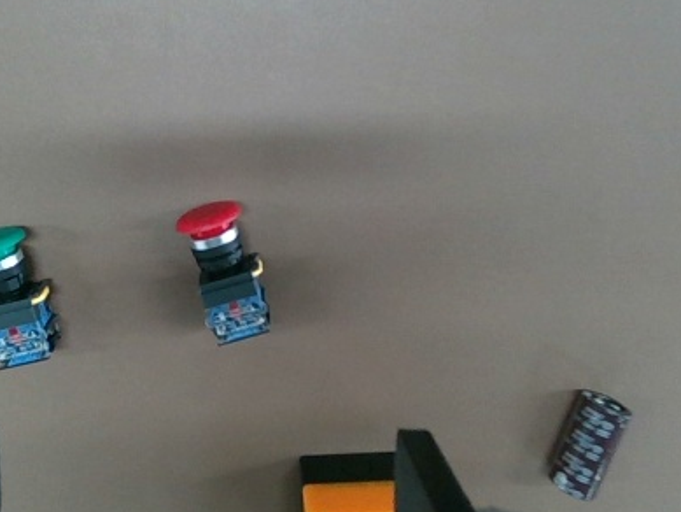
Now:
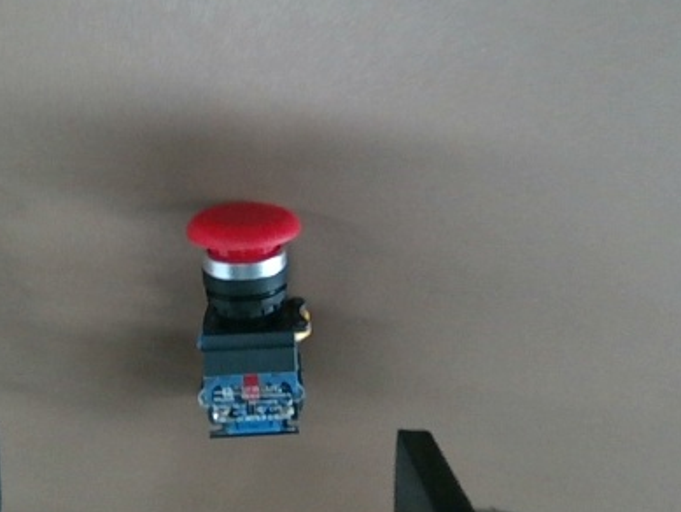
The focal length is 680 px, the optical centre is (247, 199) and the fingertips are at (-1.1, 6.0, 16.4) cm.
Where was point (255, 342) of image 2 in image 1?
[229, 282]
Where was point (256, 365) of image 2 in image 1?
[234, 296]
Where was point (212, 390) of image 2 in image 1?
[212, 316]
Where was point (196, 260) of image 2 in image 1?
[187, 242]
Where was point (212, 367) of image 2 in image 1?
[209, 302]
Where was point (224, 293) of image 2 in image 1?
[205, 258]
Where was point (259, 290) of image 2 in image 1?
[225, 251]
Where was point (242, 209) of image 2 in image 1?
[207, 206]
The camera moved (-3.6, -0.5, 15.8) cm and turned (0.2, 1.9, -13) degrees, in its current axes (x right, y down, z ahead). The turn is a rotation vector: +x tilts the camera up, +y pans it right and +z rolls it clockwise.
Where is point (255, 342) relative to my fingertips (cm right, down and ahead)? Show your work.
Match in image 1: (229, 282)
Lens distortion: small
Without the rotation = (229, 282) rotated by (-0.2, -1.9, 13) degrees = (188, 276)
Disparity in x = 188 − 255 = -67 px
Pixels from centre = 188 − 247 = -59 px
Depth = (focal length × move right − pixels from centre × move ahead) ÷ disparity = (680 × (-3.6) − (-59) × 15.8) ÷ (-67) = (-2448 − (-932.2)) ÷ (-67) = -1515.8 ÷ (-67) = 22.6 cm
Right of the camera = (x − centre x) × depth ÷ focal length = (255 − 247) × 22.6 ÷ 680 = 0.3 cm
Down from the camera = (y − centre y) × depth ÷ focal length = (342 − 199) × 22.6 ÷ 680 = 4.8 cm
From the fingertips = (right, down, depth) − fingertips = (0.3, 4.8, 22.6) − (-1.1, 6.0, 16.4) = (1.4, -1.2, 6.2) cm
If I closed now, would that point be between the fingertips? no
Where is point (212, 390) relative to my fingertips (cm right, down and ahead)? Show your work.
Match in image 1: (212, 316)
Lens distortion: small
Without the rotation = (212, 316) rotated by (-0.2, -1.9, 13) degrees = (164, 305)
Disparity in y = 305 − 390 = -85 px
Pixels from centre = 305 − 199 = 106 px
Depth = (focal length × move down − pixels from centre × move ahead) ÷ disparity = (680 × (-0.5) − 106 × 15.8) ÷ (-85) = (-340 − 1674.8) ÷ (-85) = -2014.8 ÷ (-85) = 23.7 cm
Right of the camera = (x − centre x) × depth ÷ focal length = (212 − 247) × 23.7 ÷ 680 = -1.2 cm
Down from the camera = (y − centre y) × depth ÷ focal length = (390 − 199) × 23.7 ÷ 680 = 6.7 cm
From the fingertips = (right, down, depth) − fingertips = (-1.2, 6.7, 23.7) − (-1.1, 6.0, 16.4) = (-0.1, 0.7, 7.3) cm
If I closed now, would that point be between the fingertips? no
